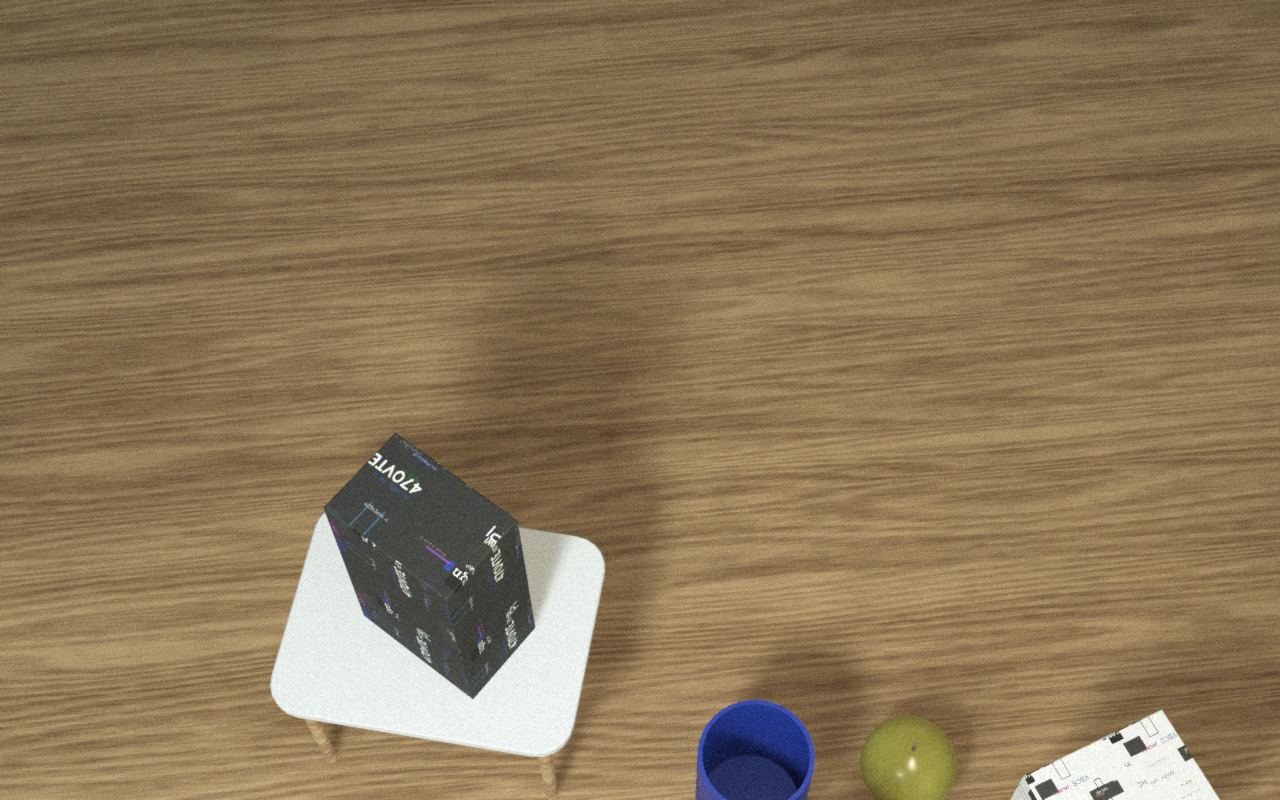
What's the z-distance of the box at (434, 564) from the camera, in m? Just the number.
1.01
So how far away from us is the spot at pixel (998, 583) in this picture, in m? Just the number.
1.32
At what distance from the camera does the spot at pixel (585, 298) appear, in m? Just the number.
1.44
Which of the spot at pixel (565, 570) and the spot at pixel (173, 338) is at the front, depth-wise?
spot at pixel (565, 570)
